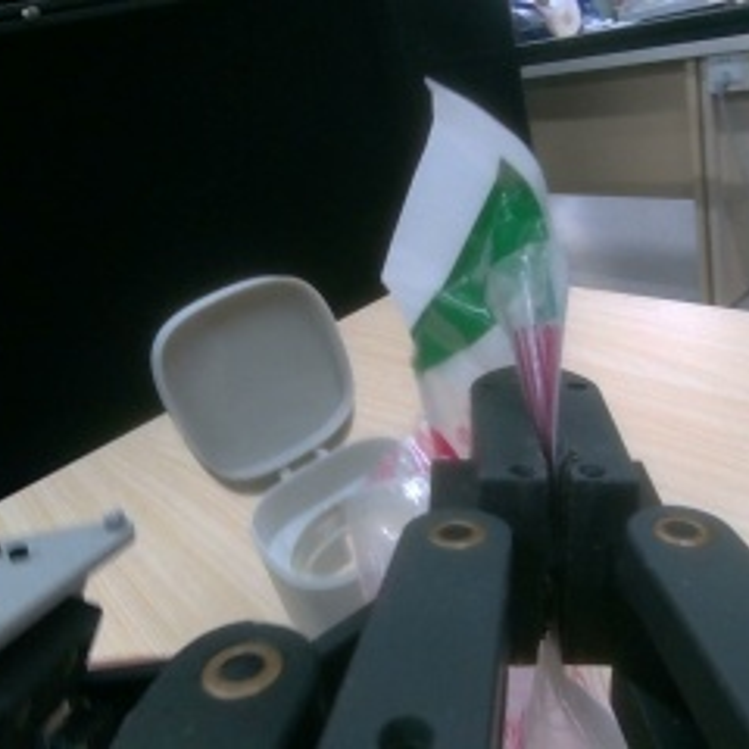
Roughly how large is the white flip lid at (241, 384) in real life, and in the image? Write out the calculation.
True span ≈ 7.4 cm
Opposite edges: (171, 420), (339, 336)
Span in pixels = √((339 − 171)² + (420 − 336)²) = 188 px
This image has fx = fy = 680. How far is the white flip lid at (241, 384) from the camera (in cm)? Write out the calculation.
Depth = focal length × true span ÷ span in pixels = 680 × 7.4 ÷ 188 = 26.8 cm
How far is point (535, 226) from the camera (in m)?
0.119
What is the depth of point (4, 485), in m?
0.888
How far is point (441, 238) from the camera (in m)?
0.130
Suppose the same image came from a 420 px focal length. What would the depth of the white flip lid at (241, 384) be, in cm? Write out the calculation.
Depth = focal length × true span ÷ span in pixels = 420 × 7.4 ÷ 188 = 16.5 cm
